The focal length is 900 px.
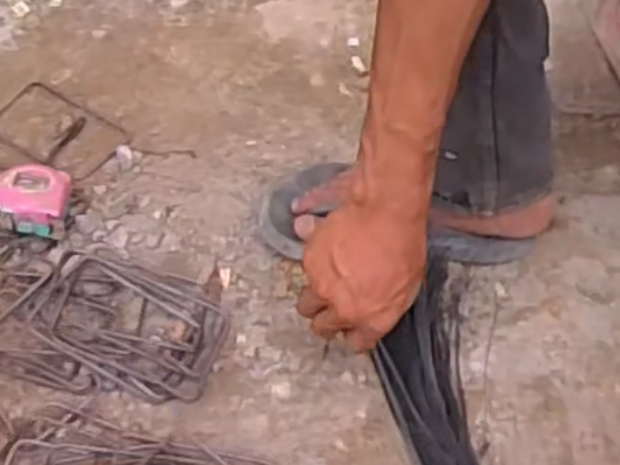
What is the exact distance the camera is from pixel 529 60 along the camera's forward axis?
80.0 centimetres

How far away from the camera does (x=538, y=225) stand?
35.86 inches

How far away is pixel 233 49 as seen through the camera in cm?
117.9

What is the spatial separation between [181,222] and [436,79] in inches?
15.86

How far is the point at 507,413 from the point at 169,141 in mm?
501

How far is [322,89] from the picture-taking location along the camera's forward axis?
3.706 feet

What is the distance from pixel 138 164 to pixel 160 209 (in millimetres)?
85

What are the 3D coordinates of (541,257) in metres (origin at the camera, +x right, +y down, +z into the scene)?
(0.237, 0.026, 0.942)

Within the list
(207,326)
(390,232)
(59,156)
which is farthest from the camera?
(59,156)

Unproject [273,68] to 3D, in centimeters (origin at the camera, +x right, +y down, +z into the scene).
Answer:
(-4.7, -20.3, 115.6)

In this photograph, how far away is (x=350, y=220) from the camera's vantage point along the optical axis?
708 mm

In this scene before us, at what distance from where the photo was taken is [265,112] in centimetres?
111.1

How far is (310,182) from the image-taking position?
955 millimetres

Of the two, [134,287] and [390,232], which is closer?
[390,232]

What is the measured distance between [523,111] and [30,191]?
489 mm

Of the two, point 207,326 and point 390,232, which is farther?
point 207,326

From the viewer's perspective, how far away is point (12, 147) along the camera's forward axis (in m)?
1.051

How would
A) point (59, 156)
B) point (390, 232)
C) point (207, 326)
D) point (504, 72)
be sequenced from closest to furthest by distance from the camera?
point (390, 232) → point (504, 72) → point (207, 326) → point (59, 156)

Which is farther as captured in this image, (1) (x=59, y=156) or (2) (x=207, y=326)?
(1) (x=59, y=156)

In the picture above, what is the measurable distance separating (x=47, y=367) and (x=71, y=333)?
0.131 ft

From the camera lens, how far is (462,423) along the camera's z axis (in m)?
0.802

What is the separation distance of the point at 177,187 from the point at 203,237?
0.084 metres

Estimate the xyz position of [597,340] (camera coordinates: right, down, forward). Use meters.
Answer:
(0.274, 0.104, 0.870)
